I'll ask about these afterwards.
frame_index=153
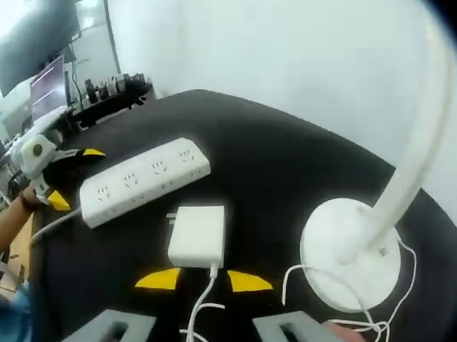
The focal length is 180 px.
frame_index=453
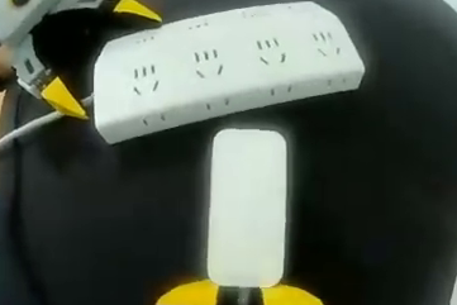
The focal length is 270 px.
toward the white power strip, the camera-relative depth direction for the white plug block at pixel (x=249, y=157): farther
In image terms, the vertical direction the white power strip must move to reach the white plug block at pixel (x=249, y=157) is down.
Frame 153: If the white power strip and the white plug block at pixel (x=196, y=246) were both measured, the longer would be the white power strip.
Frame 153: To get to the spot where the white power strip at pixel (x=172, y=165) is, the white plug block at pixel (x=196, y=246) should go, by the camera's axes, 3.8 centimeters to the left, 8.7 centimeters up and 9.5 centimeters forward.
